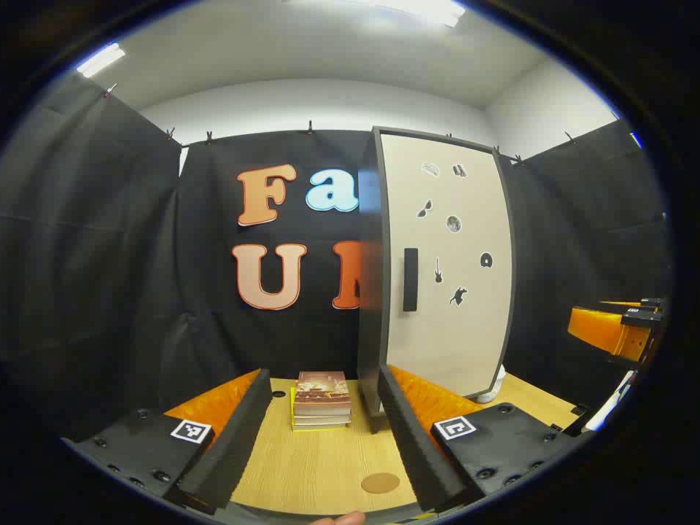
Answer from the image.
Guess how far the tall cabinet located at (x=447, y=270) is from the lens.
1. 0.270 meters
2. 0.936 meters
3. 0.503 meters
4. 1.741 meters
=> 3
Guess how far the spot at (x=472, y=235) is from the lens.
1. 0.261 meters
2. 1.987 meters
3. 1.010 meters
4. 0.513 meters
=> 4
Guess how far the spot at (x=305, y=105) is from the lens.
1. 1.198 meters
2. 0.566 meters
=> 1
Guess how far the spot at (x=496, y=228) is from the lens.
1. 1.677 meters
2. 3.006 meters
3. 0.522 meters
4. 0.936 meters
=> 3
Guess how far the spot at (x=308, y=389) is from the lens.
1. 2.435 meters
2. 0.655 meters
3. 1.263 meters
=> 2
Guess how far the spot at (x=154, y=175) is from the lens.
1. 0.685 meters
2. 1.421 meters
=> 1
